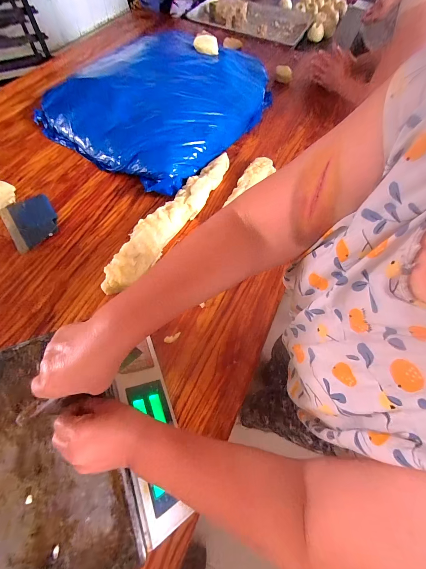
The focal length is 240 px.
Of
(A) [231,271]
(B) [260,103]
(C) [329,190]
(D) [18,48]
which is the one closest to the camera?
(C) [329,190]

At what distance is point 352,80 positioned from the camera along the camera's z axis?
3.334ft

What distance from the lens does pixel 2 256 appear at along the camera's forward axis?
23.97 inches

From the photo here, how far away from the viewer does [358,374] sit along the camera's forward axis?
210 mm

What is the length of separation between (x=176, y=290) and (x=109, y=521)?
31.2cm

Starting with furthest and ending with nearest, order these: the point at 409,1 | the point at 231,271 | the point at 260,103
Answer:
the point at 260,103 > the point at 409,1 > the point at 231,271

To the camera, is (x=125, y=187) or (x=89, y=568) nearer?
(x=89, y=568)

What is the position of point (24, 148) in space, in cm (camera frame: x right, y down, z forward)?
(-64.5, -46.4, 82.1)

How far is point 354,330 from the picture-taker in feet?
0.77

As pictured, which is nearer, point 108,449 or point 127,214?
point 108,449

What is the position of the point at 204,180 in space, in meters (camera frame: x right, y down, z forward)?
(-0.026, -0.300, 0.692)

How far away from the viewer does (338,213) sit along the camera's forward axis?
0.768 ft

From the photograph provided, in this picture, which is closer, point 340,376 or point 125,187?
point 340,376

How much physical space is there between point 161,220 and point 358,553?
60.9 centimetres

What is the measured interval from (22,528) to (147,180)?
0.72m

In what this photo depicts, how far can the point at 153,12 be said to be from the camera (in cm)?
125.1

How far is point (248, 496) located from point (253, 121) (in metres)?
1.06

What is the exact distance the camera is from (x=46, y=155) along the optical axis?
29.82 inches

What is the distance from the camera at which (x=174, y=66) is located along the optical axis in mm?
815

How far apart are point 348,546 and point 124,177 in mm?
850

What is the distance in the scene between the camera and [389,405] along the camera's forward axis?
177 millimetres

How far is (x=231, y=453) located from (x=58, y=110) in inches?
40.88

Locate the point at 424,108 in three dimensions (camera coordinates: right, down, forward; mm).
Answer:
(152, -126, 172)
